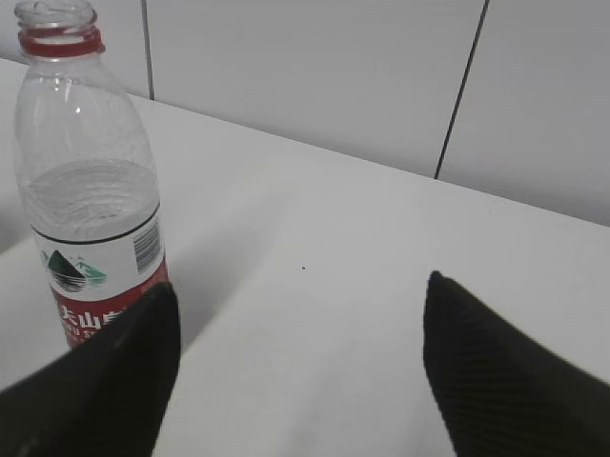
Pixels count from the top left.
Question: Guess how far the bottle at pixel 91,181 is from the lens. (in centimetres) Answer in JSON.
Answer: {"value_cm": 21.6}

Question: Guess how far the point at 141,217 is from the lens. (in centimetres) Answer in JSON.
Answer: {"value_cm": 23.9}

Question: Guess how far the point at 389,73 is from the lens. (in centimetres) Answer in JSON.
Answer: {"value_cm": 52.1}

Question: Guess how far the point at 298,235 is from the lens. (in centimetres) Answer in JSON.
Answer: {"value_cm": 44.4}

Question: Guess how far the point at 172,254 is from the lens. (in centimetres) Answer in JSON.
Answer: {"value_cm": 41.1}

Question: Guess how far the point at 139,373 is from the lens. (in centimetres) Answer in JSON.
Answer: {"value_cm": 9.3}

